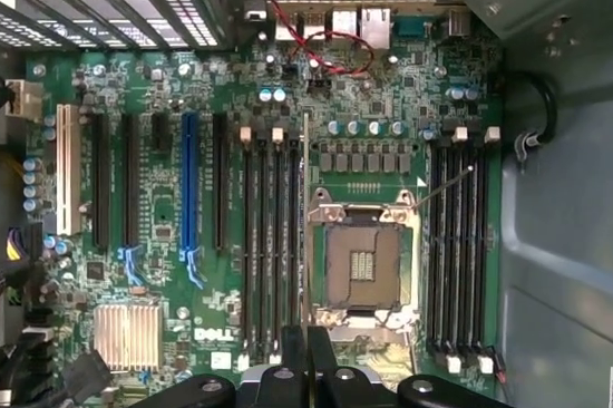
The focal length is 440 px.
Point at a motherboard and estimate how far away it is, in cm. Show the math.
Pixel: (222, 198)
Endpoints: (45, 243), (500, 201)
Apparent size = sqrt((500 - 45)^2 + (243 - 201)^2) = 457 px
Real size: about 30.6 cm
Distance from the camera = focal length * real size / apparent size = 440 * 30.6 / 457 = 29.5 cm
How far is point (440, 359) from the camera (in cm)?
28.1
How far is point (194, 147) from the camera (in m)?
0.289
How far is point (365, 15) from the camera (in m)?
0.262
